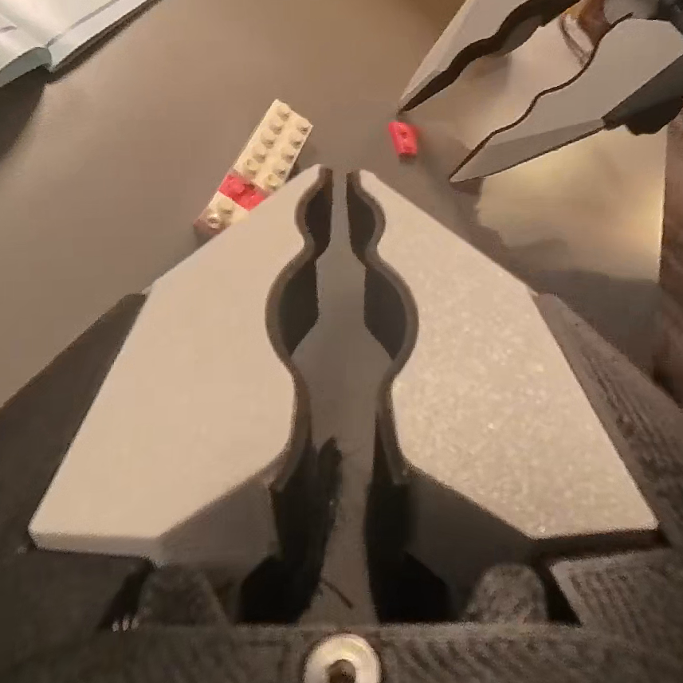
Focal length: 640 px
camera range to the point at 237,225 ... 0.110 meters.
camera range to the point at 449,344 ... 0.088 meters.
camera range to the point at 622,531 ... 0.069 meters.
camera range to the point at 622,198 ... 0.366 meters.
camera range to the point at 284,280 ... 0.099 meters.
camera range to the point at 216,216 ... 0.183 meters.
